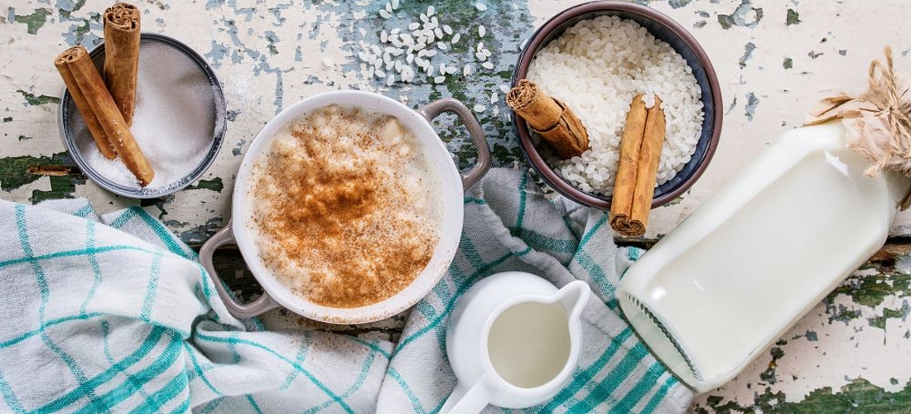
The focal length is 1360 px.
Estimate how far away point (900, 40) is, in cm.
82.9
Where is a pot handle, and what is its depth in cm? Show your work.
Location: (220, 286)
Opposite edges: (209, 238), (253, 315)
Size in pixels = √((253 − 209)² + (315 − 238)²) = 89 px
True size ≈ 5.1 cm
Distance from the camera = focal length × true size / size in pixels = 1360 × 5.1 / 89 = 77.9 cm
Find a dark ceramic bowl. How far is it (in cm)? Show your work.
Location: (83, 137)
Opposite edges: (70, 155), (221, 91)
Size in pixels = √((221 − 70)² + (155 − 91)²) = 164 px
True size ≈ 9.2 cm
Distance from the camera = focal length × true size / size in pixels = 1360 × 9.2 / 164 = 76.3 cm
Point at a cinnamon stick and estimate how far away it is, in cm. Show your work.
Location: (107, 112)
Opposite edges: (70, 48), (148, 183)
Size in pixels = √((148 − 70)² + (183 − 48)²) = 156 px
True size ≈ 8.5 cm
Distance from the camera = focal length × true size / size in pixels = 1360 × 8.5 / 156 = 74.1 cm
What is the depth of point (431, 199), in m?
0.78
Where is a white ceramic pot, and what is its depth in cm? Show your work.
Location: (445, 194)
Opposite edges: (219, 291), (481, 132)
Size in pixels = √((481 − 219)² + (291 − 132)²) = 306 px
True size ≈ 17.3 cm
Distance from the camera = focal length × true size / size in pixels = 1360 × 17.3 / 306 = 76.9 cm
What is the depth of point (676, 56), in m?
0.78
